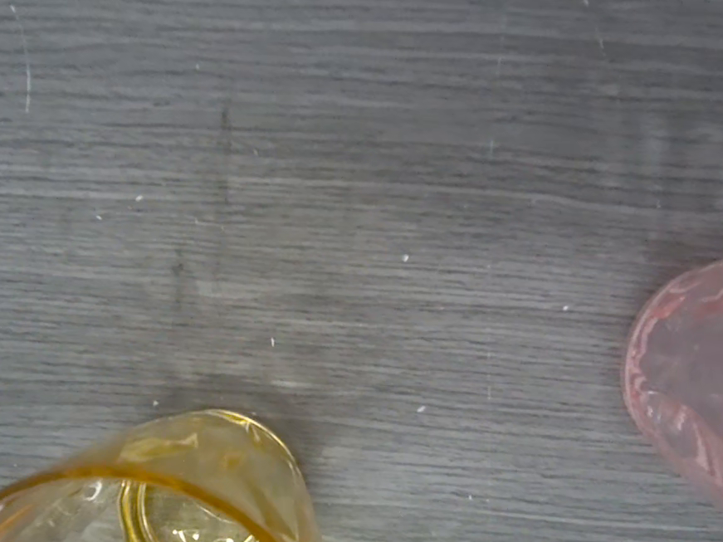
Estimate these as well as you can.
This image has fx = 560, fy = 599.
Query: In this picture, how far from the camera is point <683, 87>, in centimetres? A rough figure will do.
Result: 19
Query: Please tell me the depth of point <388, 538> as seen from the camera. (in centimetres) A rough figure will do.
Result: 18
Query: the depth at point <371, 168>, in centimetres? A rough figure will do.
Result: 18
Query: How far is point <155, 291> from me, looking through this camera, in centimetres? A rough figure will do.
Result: 18
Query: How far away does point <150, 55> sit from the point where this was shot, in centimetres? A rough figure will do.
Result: 18
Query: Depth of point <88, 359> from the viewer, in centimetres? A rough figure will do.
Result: 18
